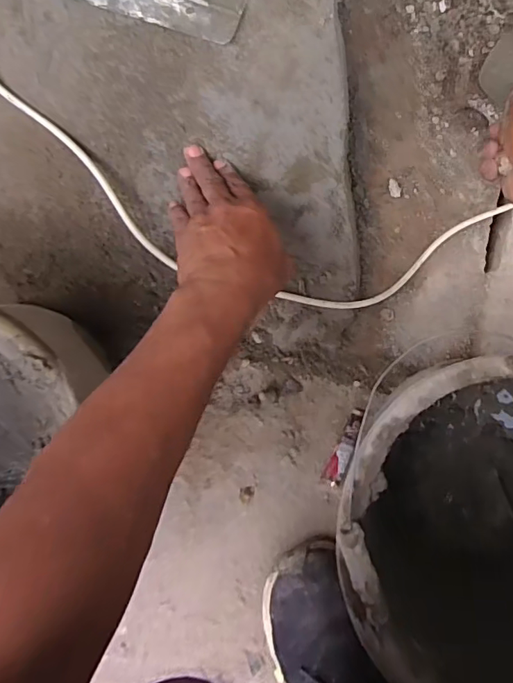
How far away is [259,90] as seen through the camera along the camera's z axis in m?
0.460

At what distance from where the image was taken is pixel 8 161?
53.1 centimetres

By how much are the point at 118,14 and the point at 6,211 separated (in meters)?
0.232

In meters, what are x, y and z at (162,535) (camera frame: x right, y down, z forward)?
(-0.088, 0.191, 0.633)

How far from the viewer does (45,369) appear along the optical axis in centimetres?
40.8

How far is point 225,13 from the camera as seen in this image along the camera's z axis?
42.6 centimetres

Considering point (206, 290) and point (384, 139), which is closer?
point (206, 290)

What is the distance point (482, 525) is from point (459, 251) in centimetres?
30.1

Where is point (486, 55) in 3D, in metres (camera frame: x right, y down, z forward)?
(0.282, -0.354, 0.518)

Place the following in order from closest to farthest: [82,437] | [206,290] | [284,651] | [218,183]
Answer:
[82,437] < [206,290] < [218,183] < [284,651]

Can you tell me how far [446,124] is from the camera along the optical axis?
0.541 meters

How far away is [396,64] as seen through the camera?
21.16 inches

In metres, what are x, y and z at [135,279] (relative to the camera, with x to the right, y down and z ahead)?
(-0.121, -0.074, 0.564)

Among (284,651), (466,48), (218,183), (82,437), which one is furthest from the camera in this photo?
(284,651)

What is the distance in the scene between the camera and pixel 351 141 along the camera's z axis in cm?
55.0

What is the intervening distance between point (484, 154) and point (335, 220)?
169 millimetres

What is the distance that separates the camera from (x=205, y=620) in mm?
655

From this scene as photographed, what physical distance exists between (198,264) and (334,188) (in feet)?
0.605

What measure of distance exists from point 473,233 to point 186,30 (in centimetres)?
38.8

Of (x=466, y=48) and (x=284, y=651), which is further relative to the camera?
(x=284, y=651)

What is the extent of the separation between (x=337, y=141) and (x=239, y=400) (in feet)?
1.011

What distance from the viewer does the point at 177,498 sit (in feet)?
2.056

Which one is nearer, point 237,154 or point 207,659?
point 237,154
